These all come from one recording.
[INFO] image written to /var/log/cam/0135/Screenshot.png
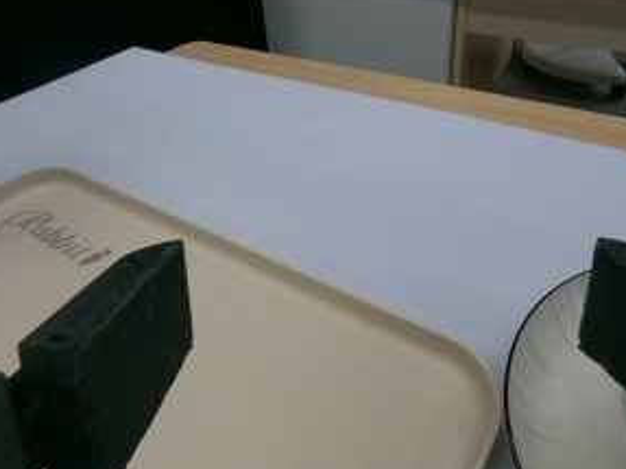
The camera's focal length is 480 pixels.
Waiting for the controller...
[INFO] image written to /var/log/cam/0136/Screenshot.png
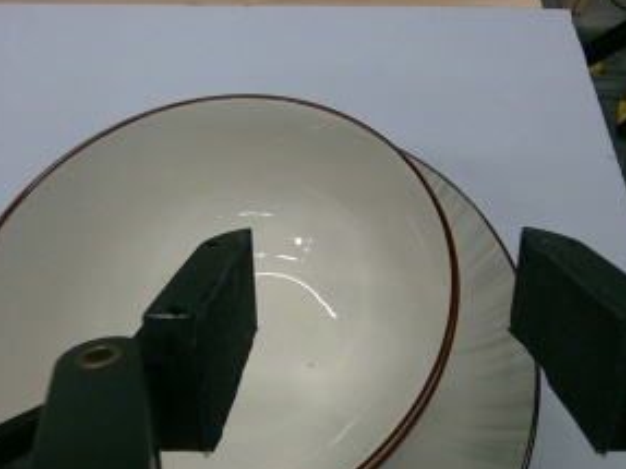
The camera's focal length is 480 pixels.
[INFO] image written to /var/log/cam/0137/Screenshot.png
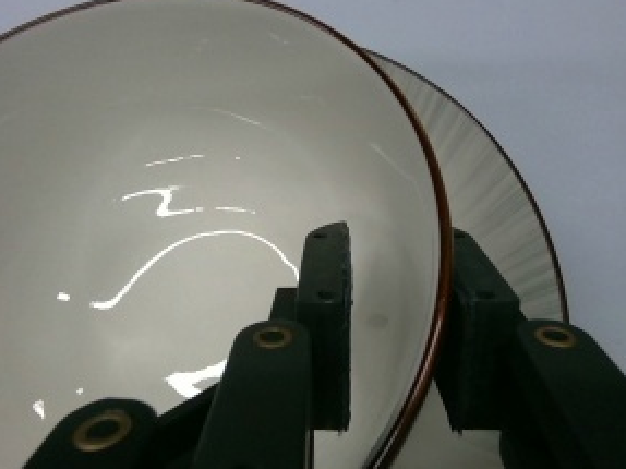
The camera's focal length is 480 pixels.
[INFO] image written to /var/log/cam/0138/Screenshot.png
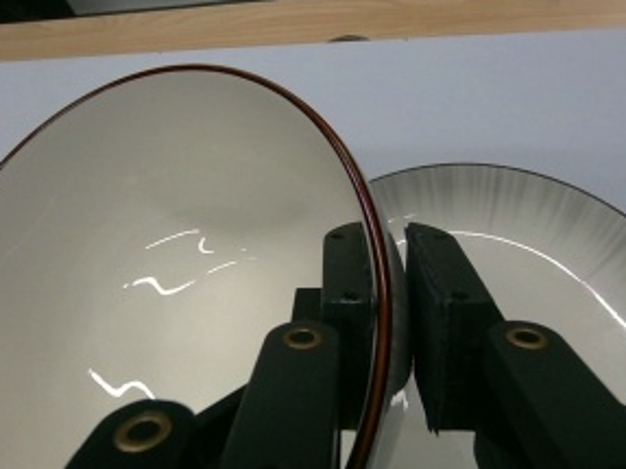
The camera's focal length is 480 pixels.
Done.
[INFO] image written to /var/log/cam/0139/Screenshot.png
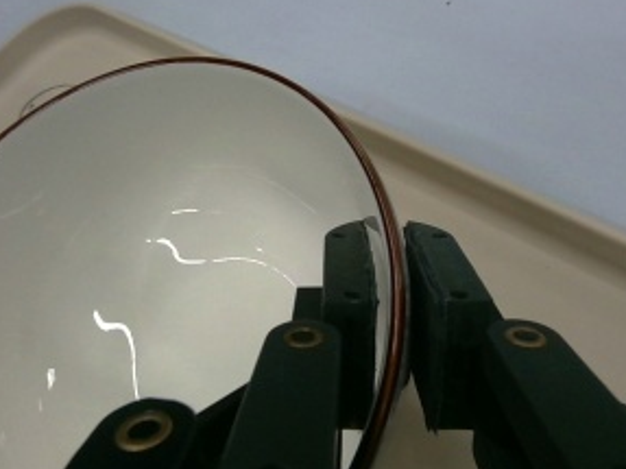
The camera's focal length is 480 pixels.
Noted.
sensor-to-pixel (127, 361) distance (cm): 13
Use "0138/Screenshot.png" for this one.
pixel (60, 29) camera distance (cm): 49
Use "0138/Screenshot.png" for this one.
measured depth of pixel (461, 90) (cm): 28
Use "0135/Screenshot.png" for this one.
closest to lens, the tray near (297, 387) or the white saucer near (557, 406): white saucer
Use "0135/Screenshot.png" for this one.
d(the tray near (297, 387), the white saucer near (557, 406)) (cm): 11
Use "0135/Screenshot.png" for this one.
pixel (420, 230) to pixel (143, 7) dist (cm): 107
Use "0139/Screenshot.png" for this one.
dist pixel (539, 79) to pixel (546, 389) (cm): 13
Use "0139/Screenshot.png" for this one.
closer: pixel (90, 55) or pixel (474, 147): pixel (474, 147)
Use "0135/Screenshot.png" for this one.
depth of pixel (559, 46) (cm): 166
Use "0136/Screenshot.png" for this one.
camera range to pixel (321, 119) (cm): 14
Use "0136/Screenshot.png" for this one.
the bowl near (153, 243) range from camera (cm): 15
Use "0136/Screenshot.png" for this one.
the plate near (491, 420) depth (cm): 14
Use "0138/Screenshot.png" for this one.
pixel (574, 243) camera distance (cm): 20
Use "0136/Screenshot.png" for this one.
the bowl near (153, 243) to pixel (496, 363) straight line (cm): 11
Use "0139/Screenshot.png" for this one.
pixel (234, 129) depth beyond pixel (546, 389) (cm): 4
